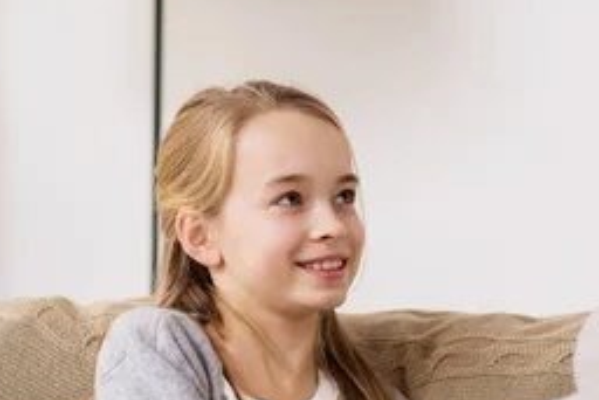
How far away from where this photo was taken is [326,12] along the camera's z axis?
10.2 feet

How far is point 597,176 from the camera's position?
290 cm

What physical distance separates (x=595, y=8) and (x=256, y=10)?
1.90 feet

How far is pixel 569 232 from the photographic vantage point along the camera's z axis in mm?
2921

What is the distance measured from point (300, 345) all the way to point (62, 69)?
1433 millimetres

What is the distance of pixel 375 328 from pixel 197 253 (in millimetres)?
257

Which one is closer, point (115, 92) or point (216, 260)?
point (216, 260)

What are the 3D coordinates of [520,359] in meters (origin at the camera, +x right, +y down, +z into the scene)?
(0.24, 0.17, 2.08)

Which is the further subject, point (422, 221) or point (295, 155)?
point (422, 221)

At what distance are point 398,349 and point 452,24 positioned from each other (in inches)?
39.0

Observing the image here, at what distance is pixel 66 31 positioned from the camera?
335 centimetres

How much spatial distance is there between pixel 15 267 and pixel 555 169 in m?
1.00

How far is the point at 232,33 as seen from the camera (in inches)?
126

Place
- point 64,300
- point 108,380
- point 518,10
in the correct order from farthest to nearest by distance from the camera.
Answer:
point 518,10, point 64,300, point 108,380

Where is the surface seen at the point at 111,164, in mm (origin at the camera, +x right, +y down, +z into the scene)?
(-315, -58, 3296)

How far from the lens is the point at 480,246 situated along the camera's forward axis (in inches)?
118

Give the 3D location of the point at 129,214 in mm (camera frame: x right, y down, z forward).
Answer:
(-282, 24, 3274)

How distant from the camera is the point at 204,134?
80.3 inches

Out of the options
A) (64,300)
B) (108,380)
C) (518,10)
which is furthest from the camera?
(518,10)

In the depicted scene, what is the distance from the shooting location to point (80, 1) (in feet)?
11.0

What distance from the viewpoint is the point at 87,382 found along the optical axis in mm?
2129

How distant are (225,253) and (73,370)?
246mm
